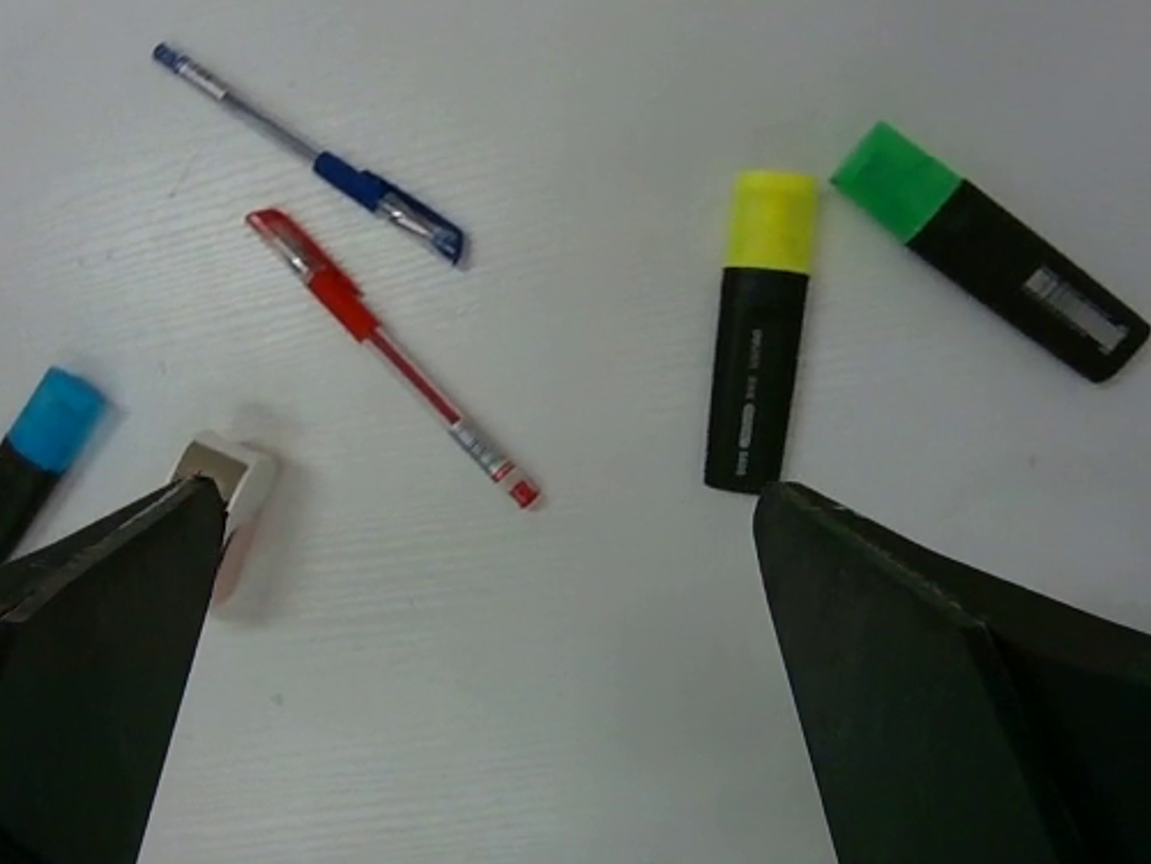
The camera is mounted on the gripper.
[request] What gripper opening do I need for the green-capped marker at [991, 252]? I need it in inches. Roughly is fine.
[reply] I'd estimate 1 inch.
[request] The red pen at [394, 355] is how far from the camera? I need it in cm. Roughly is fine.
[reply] About 32 centimeters.
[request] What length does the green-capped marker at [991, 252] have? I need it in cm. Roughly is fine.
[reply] Maybe 10 centimeters.
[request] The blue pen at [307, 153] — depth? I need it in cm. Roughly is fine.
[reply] Estimated at 34 centimeters.
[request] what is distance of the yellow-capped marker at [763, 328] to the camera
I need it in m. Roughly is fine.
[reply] The depth is 0.29 meters.
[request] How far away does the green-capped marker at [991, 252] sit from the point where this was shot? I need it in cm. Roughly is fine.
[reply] Maybe 28 centimeters.
